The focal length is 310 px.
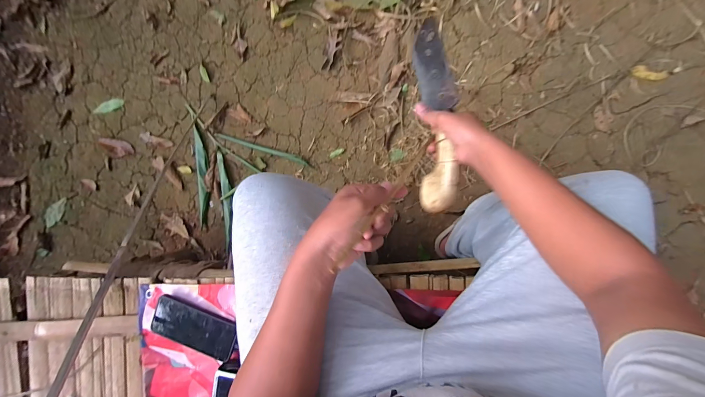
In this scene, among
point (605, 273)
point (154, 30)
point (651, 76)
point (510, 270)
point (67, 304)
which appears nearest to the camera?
point (605, 273)

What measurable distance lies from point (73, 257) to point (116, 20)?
33.42 inches

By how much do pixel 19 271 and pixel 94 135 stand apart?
1.941ft

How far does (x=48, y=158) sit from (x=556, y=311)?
5.096 feet

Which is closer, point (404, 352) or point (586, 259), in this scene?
point (586, 259)

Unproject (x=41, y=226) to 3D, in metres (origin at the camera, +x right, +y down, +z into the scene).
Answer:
(-1.104, 0.100, 1.095)

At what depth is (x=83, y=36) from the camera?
1.074 metres

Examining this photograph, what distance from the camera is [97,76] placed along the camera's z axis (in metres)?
1.079

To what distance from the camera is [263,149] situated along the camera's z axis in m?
1.035

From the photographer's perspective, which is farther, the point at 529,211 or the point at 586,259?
the point at 529,211

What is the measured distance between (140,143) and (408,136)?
91.7 centimetres

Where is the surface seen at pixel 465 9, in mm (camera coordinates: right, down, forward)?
(346, -578, 945)

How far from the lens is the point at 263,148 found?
3.397 ft

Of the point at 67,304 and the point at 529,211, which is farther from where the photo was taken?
the point at 67,304

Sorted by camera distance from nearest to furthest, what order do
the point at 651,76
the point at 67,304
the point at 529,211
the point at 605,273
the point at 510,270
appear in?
the point at 605,273
the point at 529,211
the point at 510,270
the point at 67,304
the point at 651,76

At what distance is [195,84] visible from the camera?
104.7 cm

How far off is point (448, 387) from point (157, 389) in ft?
1.858

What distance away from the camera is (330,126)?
1.007m

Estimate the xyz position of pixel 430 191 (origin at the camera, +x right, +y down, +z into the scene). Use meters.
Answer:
(0.133, -0.012, 0.523)

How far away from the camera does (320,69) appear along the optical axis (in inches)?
39.76

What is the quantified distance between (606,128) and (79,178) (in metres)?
1.733

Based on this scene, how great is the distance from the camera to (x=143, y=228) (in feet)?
3.532

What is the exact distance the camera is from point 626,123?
89.7cm
